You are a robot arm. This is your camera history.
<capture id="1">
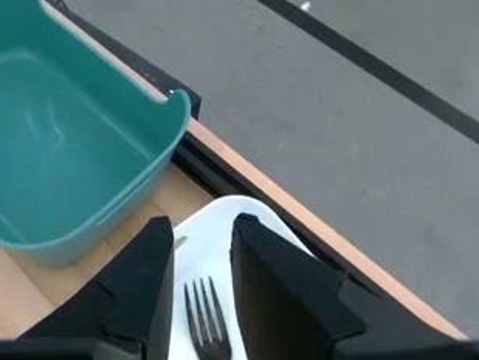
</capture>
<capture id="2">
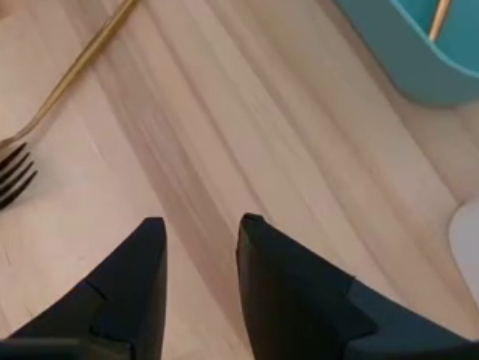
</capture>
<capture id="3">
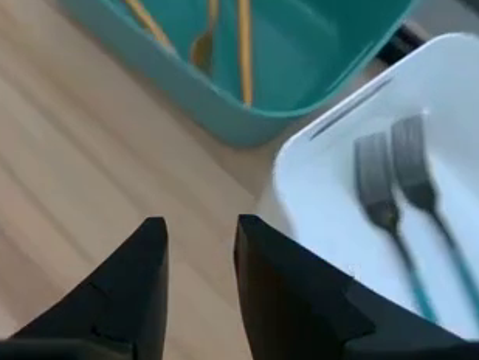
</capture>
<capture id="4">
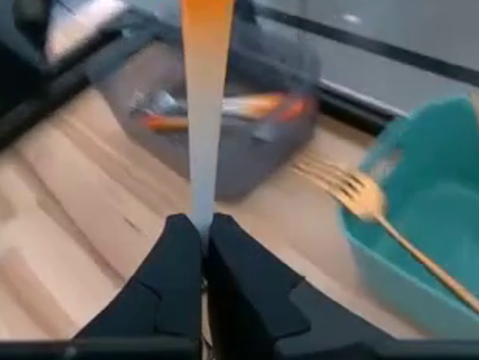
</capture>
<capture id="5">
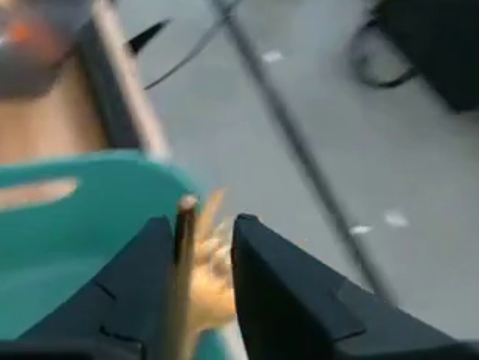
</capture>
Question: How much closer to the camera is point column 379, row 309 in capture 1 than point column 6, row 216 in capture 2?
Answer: 22 centimeters

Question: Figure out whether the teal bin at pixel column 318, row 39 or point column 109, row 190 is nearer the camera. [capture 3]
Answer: point column 109, row 190

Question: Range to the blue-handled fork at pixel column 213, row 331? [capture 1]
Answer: around 32 centimeters

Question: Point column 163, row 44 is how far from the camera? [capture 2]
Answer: around 31 centimeters

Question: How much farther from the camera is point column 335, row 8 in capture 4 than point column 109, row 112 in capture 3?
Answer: 177 centimeters

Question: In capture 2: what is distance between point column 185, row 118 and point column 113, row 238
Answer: around 8 centimeters

